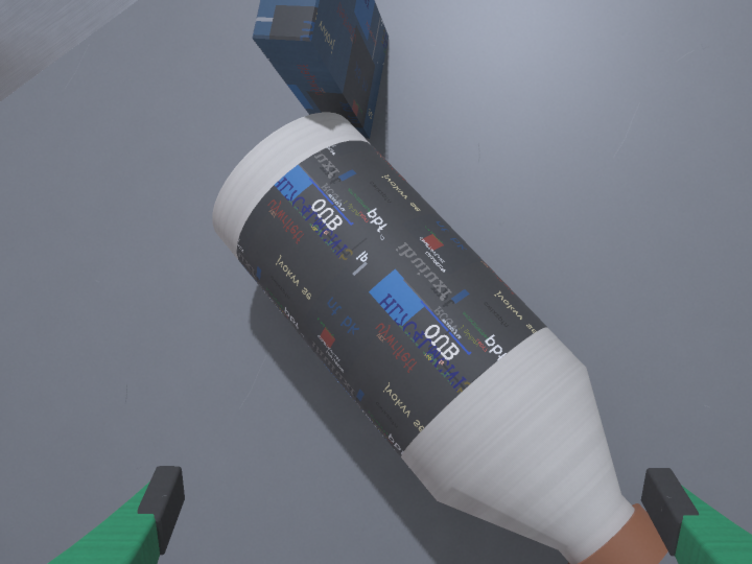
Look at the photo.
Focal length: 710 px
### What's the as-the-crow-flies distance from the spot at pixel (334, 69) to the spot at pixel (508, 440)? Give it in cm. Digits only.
14

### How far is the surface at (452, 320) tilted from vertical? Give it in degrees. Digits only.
69

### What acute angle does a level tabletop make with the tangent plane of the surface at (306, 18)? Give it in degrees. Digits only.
1

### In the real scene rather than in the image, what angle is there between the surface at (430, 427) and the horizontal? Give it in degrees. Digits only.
29

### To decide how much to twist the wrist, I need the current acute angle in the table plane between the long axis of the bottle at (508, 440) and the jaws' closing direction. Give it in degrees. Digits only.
49

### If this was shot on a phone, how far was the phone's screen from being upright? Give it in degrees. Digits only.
73

